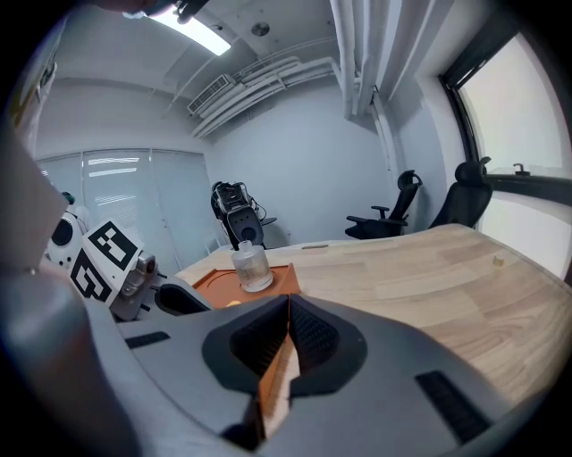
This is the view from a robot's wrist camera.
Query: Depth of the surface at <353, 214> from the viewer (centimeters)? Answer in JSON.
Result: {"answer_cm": 188.6}
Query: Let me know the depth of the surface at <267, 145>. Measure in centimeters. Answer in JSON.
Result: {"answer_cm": 205.0}
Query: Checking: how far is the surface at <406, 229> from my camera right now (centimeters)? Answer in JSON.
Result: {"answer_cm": 136.2}
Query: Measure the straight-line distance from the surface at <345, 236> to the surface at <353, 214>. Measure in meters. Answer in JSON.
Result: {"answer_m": 0.357}
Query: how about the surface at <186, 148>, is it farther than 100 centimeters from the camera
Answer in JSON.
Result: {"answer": true}
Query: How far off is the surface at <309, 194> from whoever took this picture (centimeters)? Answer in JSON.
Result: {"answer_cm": 203.8}
